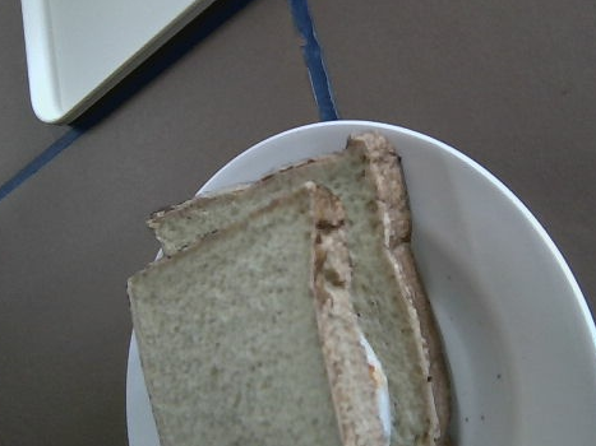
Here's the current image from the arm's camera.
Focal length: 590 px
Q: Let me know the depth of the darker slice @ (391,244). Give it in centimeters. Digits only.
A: 18.7
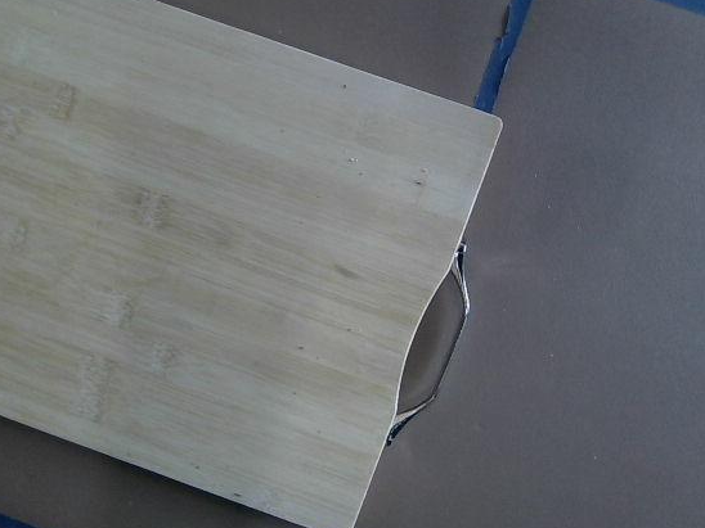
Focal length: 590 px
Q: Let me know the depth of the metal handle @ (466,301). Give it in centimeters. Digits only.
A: 32.0
